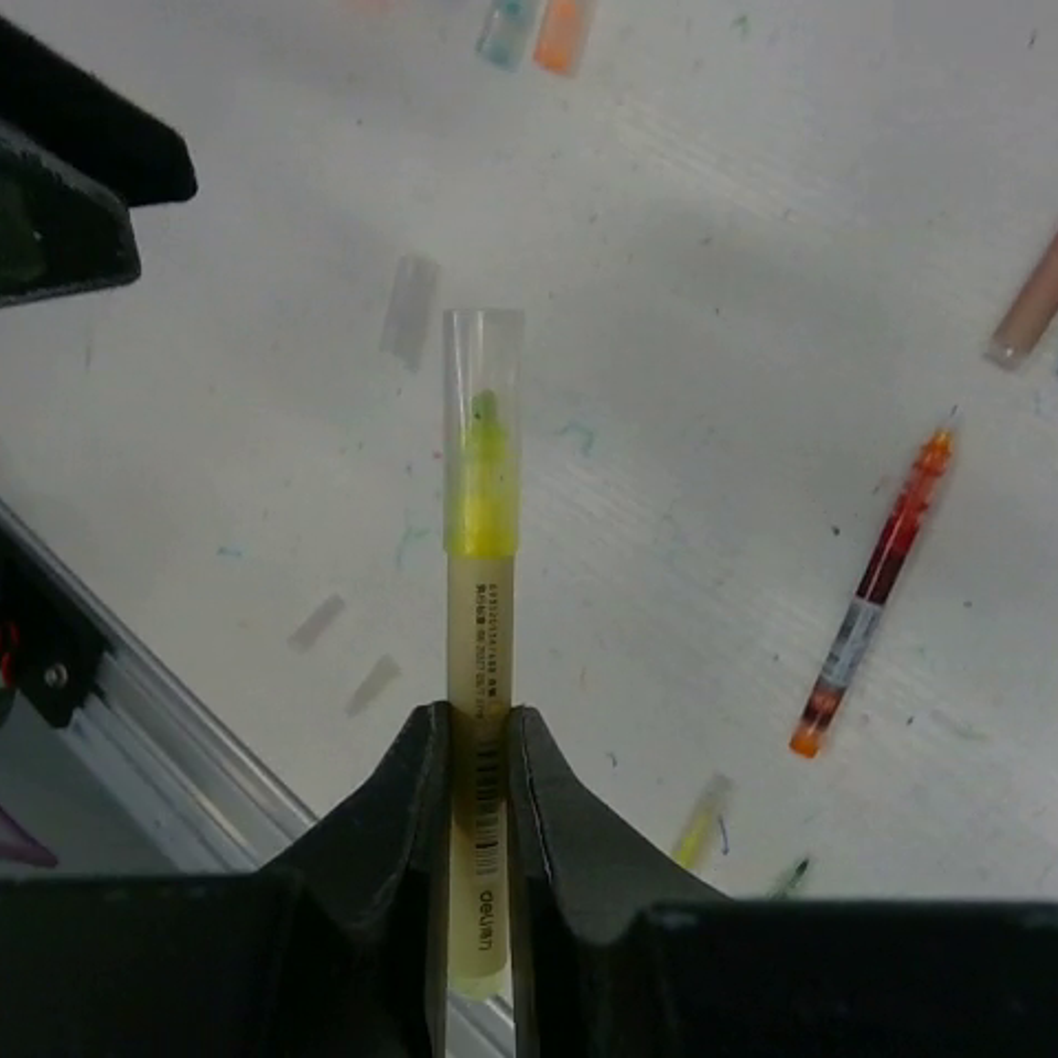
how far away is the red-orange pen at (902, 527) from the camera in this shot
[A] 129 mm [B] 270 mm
B
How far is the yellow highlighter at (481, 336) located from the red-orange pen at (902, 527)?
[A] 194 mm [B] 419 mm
A
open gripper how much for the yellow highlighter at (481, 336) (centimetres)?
1.0 cm
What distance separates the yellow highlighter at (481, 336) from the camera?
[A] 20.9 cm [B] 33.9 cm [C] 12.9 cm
C
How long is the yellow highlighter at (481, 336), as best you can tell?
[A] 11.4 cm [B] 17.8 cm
A
